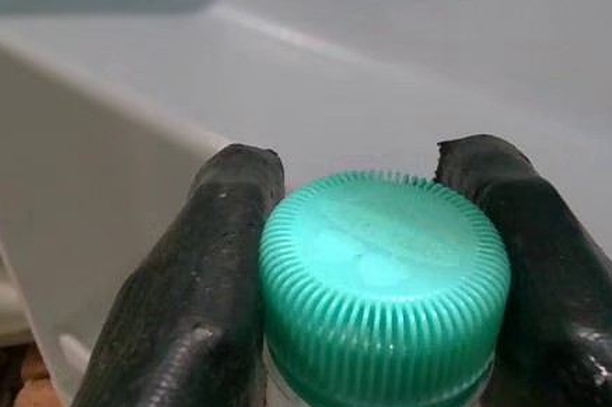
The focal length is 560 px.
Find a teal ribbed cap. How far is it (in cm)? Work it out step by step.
Position in the image: (385, 267)
Edges: (265, 301), (504, 301)
Size in the image = 504 − 265 = 239 px
Physical size ≈ 2.7 cm
Depth = focal length × physical size ÷ size in the image = 560 × 2.7 ÷ 239 = 6.3 cm
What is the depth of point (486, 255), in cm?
6.6
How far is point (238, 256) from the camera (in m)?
0.07
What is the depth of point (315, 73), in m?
0.18
